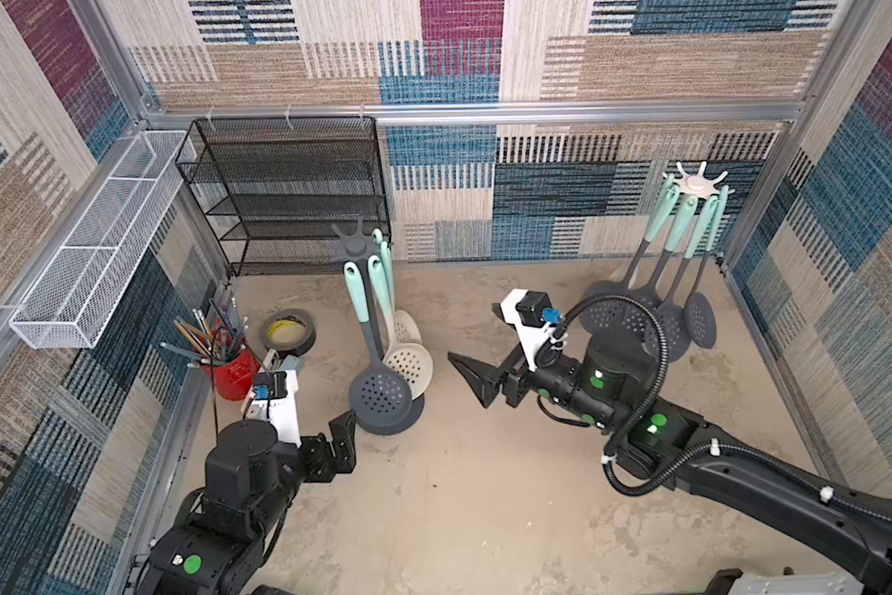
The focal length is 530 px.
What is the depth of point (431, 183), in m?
1.106
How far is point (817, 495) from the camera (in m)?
0.465
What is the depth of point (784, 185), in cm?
105.5
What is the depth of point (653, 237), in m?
0.817
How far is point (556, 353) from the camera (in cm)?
62.4
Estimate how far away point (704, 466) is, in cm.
51.2
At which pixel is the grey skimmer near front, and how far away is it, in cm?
(699, 318), 95.5 cm
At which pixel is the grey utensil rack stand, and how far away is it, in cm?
(356, 246), 69.3 cm
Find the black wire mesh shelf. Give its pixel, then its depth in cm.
(274, 190), 110.2 cm
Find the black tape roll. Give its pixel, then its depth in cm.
(287, 330), 110.0 cm
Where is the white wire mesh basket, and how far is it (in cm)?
(74, 299), 72.0 cm
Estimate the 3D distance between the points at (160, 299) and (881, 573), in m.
1.114
